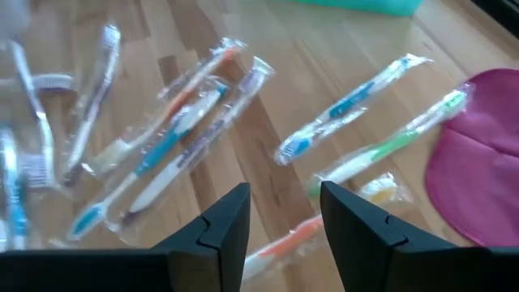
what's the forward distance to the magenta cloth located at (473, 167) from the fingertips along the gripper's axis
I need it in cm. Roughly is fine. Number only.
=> 12
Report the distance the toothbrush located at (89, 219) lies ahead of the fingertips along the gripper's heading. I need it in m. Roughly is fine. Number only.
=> 0.07
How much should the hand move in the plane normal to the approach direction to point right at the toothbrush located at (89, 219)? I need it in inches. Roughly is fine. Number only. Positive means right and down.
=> [-6, 3]
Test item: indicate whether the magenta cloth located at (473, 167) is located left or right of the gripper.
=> right
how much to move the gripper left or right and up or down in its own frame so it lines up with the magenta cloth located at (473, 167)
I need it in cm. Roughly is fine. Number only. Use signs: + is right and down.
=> [17, 4]
